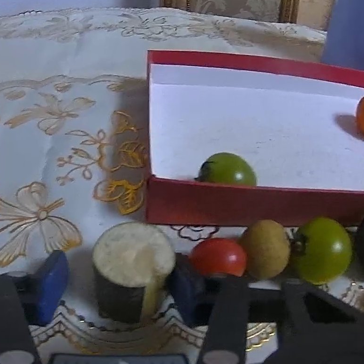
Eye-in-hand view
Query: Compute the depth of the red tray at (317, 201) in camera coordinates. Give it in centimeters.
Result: 18.8
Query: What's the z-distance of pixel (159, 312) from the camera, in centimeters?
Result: 15.6
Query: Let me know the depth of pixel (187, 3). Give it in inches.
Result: 31.2
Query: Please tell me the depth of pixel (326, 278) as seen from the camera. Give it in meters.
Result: 0.167
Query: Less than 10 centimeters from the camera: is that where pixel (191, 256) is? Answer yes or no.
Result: No
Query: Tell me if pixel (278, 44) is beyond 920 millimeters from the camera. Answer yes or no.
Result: No
